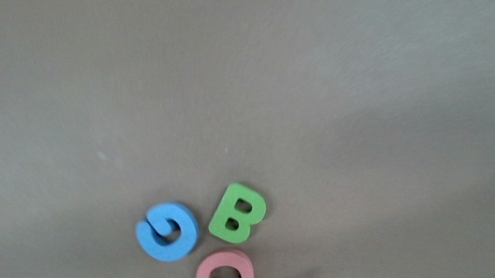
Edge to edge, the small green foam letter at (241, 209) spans 2.3 centimeters.
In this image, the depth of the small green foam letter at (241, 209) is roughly 19.0 centimeters.
